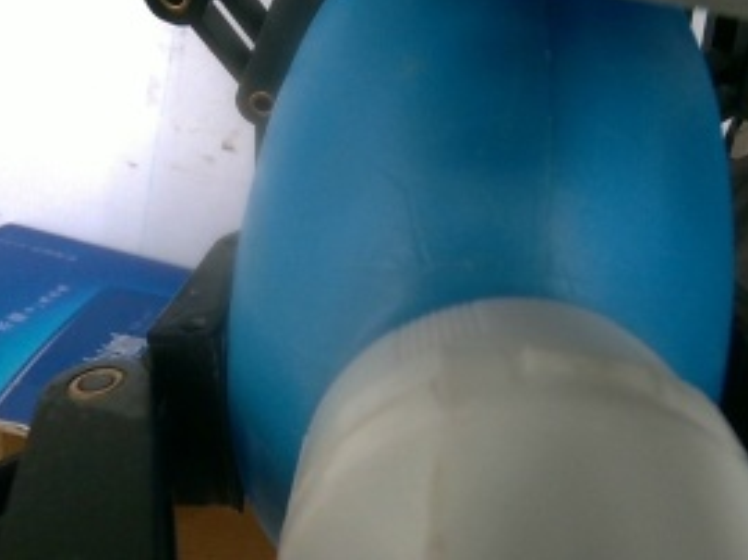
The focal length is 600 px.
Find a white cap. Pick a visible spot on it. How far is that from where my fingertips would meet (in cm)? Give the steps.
Where the fingertips would meet: at (437, 263), depth ≈ 11.2 cm
White cap: at (511, 442), depth ≈ 5.4 cm
Forward = object depth − fingertip depth = 5.4 − 11.2 = -5.8 cm
Right of the fingertips ≈ 0.1 cm
Down from the fingertips ≈ 1.3 cm
Straight-line distance = √(forward² + right² + down²) = √((-5.8)² + 0.1² + 1.3²) = 5.9 cm
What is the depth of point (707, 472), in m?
0.053
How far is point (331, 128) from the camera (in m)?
0.079
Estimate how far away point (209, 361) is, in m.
0.086
